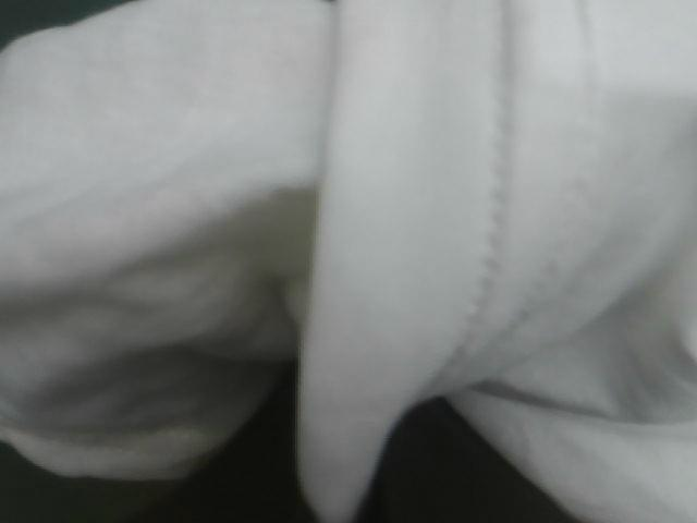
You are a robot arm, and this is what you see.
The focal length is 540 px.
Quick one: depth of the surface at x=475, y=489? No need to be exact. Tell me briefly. I'd say 65 mm.
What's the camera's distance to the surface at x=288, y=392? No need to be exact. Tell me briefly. Depth: 91 mm.
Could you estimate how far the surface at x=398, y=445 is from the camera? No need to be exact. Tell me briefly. That's 75 mm.
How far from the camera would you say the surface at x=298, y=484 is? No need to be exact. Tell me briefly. About 66 mm.
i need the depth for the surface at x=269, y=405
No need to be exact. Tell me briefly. About 87 mm from the camera.
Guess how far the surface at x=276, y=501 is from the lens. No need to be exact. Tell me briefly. Estimated at 62 mm.
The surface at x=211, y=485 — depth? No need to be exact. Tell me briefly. Its depth is about 66 mm.
